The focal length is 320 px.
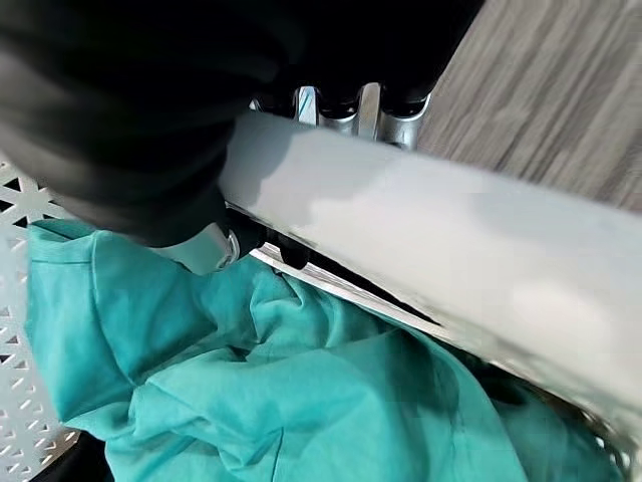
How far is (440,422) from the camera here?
0.354 feet

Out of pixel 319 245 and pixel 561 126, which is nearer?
pixel 319 245

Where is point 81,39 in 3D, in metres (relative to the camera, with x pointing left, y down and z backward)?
(0.028, -0.027, -0.040)

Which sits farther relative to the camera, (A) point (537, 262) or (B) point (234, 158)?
(B) point (234, 158)

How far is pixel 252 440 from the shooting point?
116 mm

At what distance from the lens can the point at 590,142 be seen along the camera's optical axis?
0.607 metres

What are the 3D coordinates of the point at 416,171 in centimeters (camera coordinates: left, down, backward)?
(-2.5, -1.9, -7.0)

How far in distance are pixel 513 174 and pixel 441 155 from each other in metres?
0.195

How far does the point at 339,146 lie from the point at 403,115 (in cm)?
3.1

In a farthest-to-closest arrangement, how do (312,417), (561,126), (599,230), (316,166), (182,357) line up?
(561,126), (182,357), (312,417), (316,166), (599,230)

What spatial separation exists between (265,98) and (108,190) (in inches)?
1.98

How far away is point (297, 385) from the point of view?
0.382 feet

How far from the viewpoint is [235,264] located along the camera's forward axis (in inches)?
5.97

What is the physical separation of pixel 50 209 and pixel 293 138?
0.195m

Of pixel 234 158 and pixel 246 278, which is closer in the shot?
pixel 234 158

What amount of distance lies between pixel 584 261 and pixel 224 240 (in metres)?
0.080

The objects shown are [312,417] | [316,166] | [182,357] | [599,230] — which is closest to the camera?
[599,230]

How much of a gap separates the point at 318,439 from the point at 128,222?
93mm

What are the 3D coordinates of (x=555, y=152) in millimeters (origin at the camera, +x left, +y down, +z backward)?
(-513, -213, -649)

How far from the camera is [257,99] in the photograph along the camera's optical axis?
8.6 cm

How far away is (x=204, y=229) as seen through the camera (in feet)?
0.270

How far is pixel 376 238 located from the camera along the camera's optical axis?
7.1 centimetres

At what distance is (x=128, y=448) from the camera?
13.2 cm
